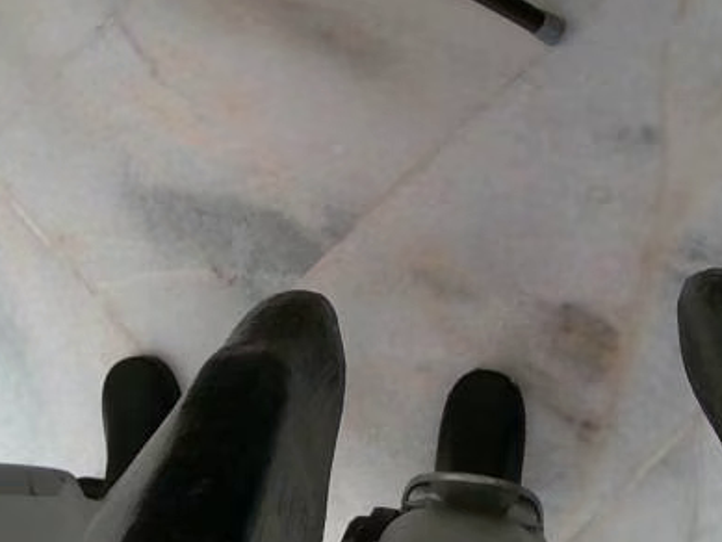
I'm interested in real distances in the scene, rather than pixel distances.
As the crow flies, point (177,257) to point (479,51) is 33.6 centimetres.
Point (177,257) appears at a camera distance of 70.8 centimetres.
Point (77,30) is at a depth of 75.2 centimetres.
